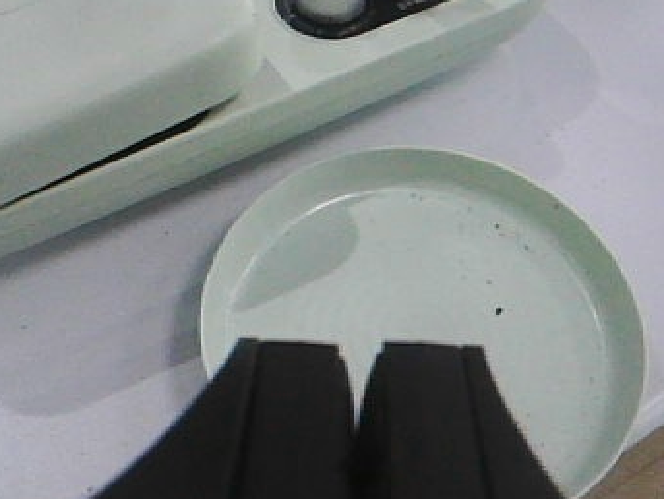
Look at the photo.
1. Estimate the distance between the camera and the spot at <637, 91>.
50.9cm.
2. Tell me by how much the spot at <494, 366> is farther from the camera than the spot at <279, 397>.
29.8cm.
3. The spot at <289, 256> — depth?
42.7cm.
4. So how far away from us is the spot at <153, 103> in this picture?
36.7cm.
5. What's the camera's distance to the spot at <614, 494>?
123.1cm.
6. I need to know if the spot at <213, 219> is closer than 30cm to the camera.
No.
